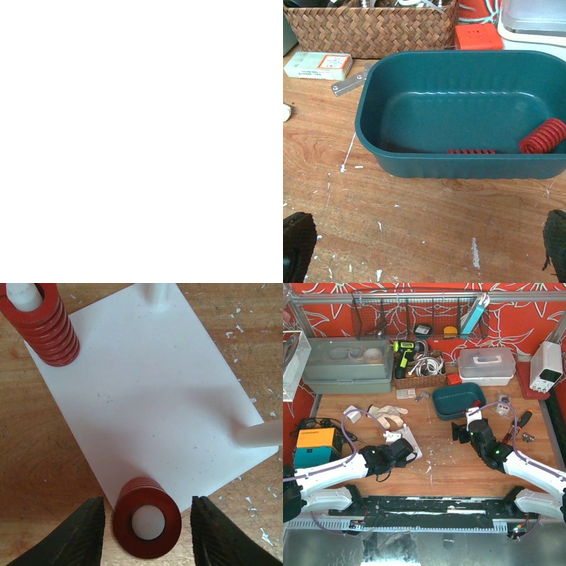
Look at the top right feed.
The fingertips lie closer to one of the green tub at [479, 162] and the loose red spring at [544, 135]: the green tub.
